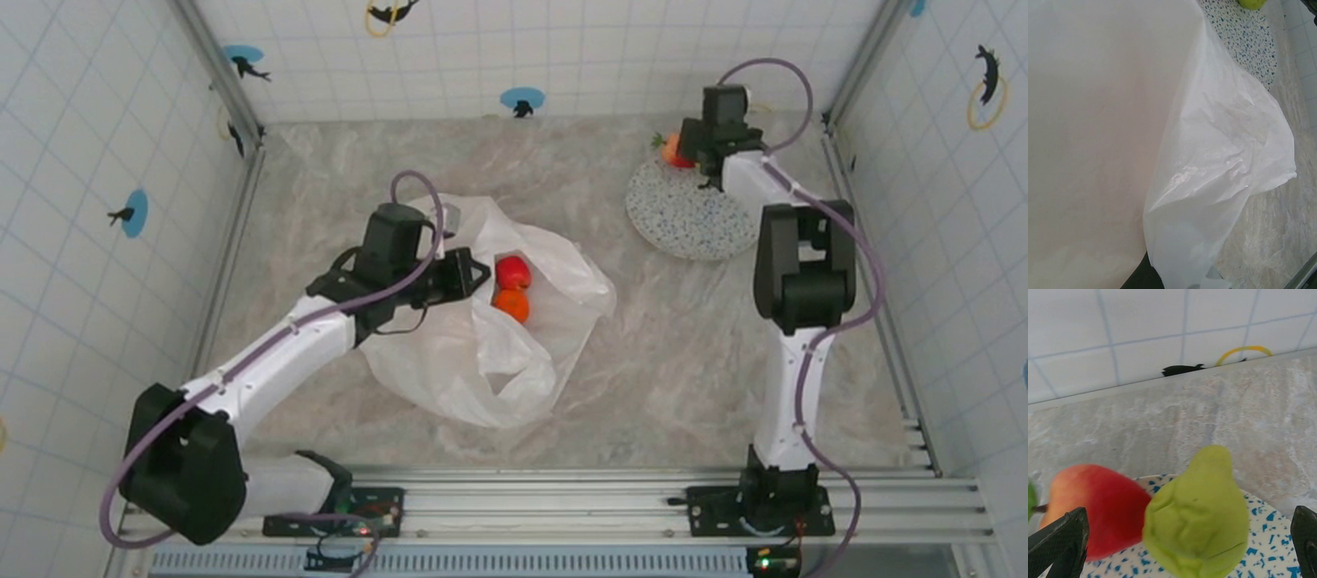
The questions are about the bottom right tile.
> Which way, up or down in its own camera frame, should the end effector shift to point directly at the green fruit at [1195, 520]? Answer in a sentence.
Go down.
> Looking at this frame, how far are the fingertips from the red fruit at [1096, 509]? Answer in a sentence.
That's about 6.8 centimetres.
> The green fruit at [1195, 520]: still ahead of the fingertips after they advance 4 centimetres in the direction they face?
no
